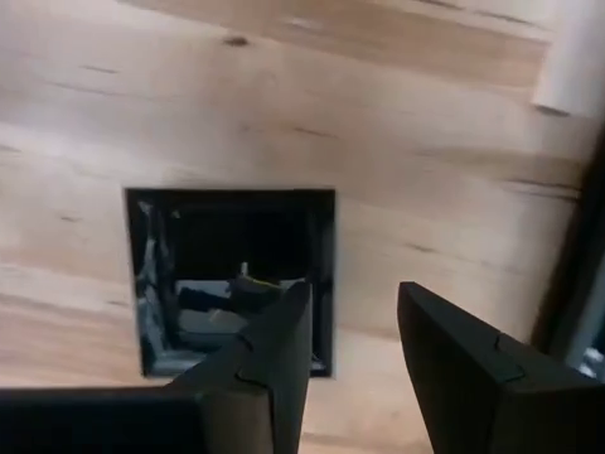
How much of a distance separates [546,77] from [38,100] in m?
0.163

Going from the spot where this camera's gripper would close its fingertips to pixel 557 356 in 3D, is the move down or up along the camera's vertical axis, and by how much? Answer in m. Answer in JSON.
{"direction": "down", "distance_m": 0.026}

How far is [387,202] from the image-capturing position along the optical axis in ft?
0.450

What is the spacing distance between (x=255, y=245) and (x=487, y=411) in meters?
0.095

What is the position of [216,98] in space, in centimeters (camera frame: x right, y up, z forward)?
(-2.7, 4.1, 13.1)

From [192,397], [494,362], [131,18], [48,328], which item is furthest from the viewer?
[48,328]

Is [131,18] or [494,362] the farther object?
[131,18]

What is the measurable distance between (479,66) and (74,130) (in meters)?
0.131

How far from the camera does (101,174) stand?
136 mm

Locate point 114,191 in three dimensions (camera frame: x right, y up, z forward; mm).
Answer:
(-62, 12, 137)

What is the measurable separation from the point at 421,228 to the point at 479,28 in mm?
66

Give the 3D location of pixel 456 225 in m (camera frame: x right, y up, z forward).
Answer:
(0.053, 0.001, 0.138)

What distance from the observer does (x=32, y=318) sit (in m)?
0.147

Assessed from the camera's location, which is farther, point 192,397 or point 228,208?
point 228,208

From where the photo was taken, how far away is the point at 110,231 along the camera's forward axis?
0.140 metres

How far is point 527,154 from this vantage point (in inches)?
5.24

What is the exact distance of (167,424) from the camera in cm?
3.6

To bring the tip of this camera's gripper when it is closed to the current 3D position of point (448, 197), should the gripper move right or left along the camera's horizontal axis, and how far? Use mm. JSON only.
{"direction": "right", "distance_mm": 34}

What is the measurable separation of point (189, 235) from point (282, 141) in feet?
0.146

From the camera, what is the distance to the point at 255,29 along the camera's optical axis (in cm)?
12.7

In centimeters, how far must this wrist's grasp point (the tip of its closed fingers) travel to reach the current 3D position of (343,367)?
5.4

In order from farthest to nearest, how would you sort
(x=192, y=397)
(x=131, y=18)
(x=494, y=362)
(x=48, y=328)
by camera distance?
(x=48, y=328) > (x=131, y=18) > (x=494, y=362) > (x=192, y=397)

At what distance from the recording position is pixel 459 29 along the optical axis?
12.6 centimetres

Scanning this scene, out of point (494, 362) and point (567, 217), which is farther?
point (567, 217)

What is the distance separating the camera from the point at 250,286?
0.144 m

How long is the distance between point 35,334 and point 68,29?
0.104 m

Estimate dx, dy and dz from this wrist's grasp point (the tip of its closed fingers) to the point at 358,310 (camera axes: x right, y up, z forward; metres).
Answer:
(0.004, -0.012, 0.037)
